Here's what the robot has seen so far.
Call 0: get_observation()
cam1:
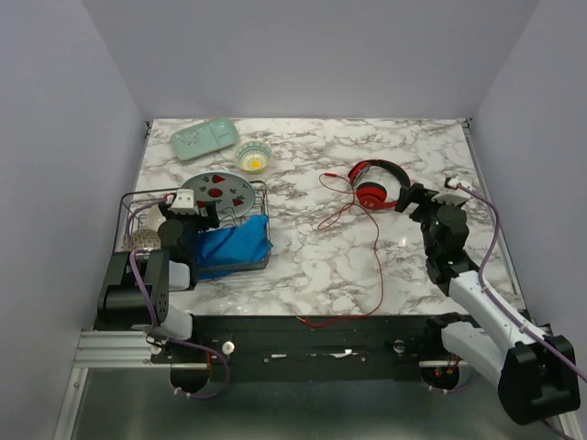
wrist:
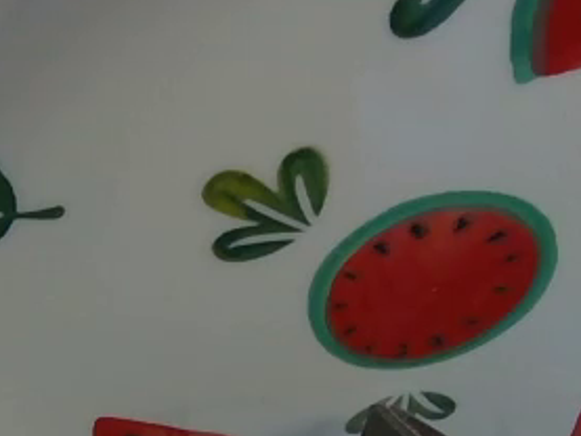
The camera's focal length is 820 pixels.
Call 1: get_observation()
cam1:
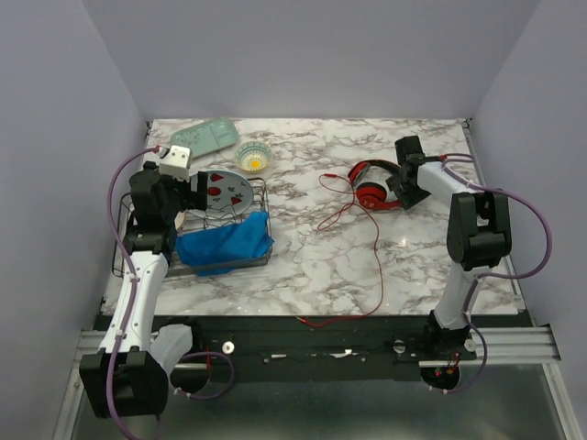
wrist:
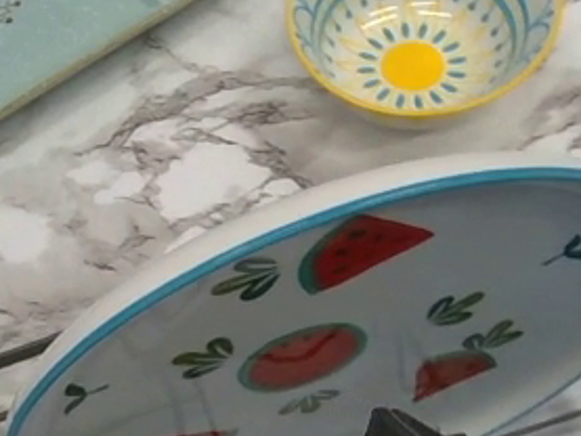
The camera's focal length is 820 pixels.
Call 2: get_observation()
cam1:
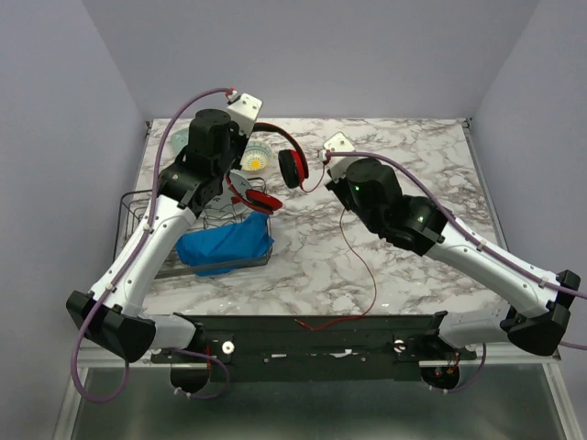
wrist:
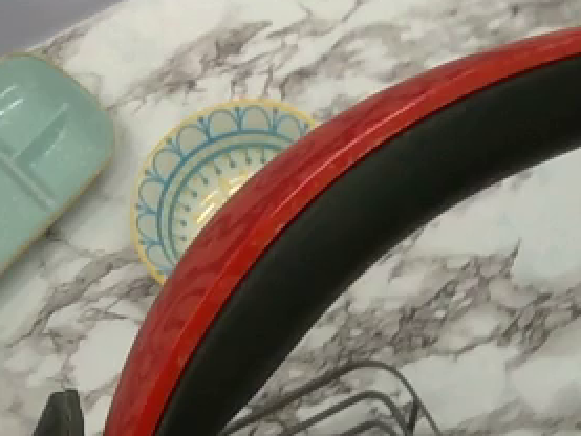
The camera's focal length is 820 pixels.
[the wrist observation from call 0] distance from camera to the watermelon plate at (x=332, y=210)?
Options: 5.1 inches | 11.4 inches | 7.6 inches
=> 5.1 inches
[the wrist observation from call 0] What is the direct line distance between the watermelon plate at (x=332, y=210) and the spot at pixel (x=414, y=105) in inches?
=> 0.8 inches
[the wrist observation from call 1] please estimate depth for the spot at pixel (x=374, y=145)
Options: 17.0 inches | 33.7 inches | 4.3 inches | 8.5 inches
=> 17.0 inches
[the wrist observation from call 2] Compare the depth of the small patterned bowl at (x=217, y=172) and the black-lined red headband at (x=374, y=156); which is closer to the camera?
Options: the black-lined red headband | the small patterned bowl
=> the black-lined red headband
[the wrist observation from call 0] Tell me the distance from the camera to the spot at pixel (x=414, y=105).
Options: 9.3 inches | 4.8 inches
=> 4.8 inches
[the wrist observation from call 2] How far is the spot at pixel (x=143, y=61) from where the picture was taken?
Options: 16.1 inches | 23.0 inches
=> 23.0 inches
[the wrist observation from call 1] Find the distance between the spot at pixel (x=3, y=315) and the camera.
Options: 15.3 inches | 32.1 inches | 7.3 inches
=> 15.3 inches
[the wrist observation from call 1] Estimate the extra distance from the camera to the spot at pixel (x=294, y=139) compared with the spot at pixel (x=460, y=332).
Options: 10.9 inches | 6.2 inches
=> 6.2 inches
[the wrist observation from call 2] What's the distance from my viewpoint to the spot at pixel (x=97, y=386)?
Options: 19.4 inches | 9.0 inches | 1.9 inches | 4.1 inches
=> 19.4 inches
